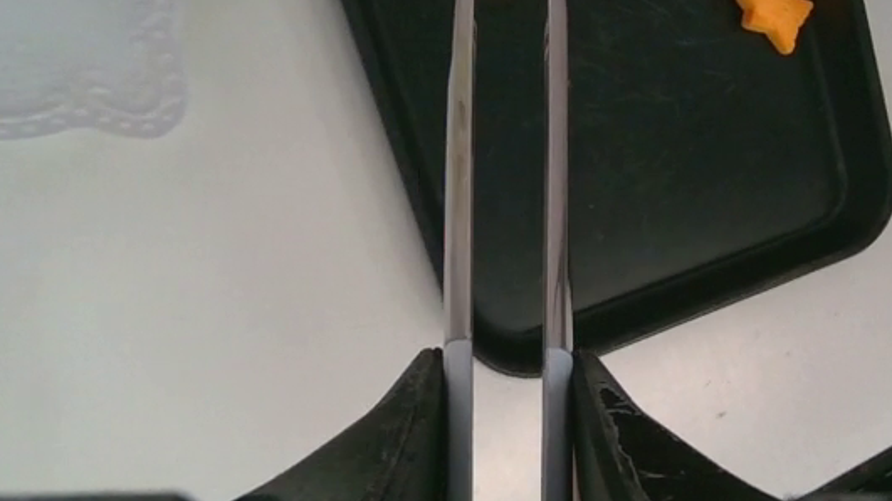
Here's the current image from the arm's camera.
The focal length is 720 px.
### How far the fingers are from the black tray at 729,137?
(A) 985 mm
(B) 507 mm
(C) 261 mm
C

